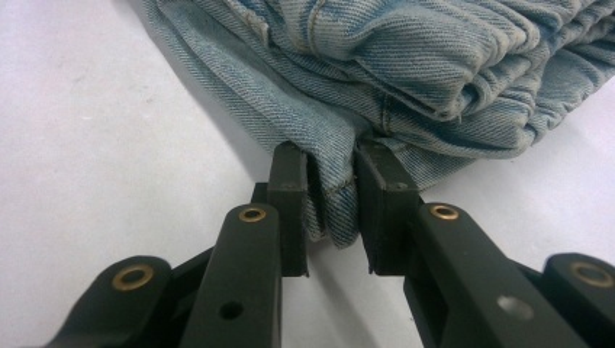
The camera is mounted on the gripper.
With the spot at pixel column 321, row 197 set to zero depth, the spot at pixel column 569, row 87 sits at four centimetres.
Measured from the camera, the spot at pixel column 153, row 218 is ten centimetres away.
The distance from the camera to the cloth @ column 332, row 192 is eight centimetres.
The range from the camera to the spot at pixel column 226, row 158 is eleven centimetres.
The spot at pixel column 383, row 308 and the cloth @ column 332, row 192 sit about five centimetres from each other.
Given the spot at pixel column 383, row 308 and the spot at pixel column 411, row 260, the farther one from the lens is the spot at pixel column 383, row 308.
